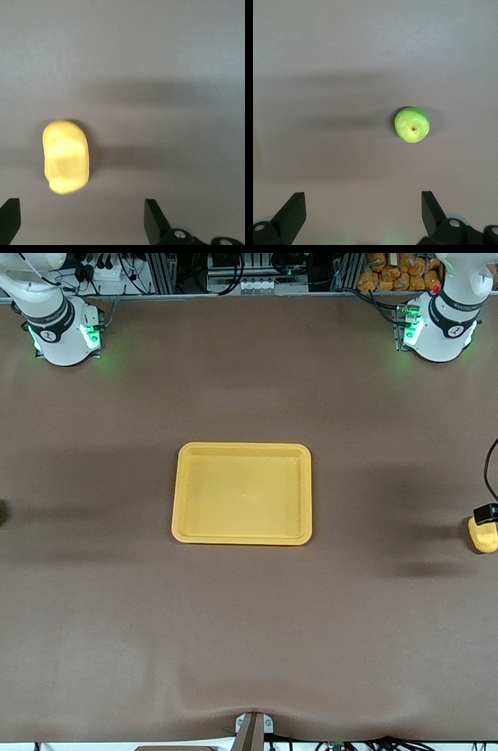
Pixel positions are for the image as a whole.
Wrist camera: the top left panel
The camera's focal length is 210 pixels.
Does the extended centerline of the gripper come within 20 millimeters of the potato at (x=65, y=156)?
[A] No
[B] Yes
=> [A] No
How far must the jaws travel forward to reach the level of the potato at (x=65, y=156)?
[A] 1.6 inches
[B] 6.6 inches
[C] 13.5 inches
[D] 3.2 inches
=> [D] 3.2 inches
